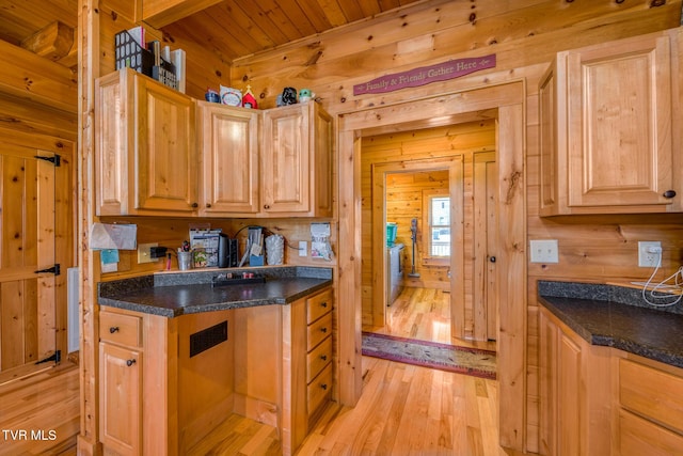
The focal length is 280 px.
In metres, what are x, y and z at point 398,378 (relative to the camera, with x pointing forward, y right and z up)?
(2.45, 0.51, -1.34)

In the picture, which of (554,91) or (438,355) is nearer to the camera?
(554,91)

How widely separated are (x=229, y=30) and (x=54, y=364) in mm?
3458

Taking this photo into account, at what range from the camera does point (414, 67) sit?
74.8 inches

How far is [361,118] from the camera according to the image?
6.75ft

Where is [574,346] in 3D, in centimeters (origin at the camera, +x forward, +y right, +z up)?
(119, 101, -51)

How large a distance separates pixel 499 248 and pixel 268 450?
1860mm

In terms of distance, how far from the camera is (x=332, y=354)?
7.00 ft

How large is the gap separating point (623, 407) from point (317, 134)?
2027mm

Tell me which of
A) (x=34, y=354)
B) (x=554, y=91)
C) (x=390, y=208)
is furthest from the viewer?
(x=390, y=208)

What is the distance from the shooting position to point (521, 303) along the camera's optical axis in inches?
64.7

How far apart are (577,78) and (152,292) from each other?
2.61 meters

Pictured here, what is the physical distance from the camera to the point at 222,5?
6.35 feet

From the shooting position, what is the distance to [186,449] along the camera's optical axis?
64.4 inches

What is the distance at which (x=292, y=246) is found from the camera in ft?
7.58

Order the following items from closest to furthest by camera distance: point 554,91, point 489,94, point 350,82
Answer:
point 554,91
point 489,94
point 350,82

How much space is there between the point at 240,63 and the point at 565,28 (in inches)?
94.7

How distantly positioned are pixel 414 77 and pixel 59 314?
3.92 meters

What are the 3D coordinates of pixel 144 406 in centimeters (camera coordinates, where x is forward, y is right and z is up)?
(141, -101, -91)

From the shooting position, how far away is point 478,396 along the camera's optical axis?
7.19 feet

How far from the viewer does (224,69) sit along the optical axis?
249 cm

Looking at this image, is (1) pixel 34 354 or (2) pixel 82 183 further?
(1) pixel 34 354
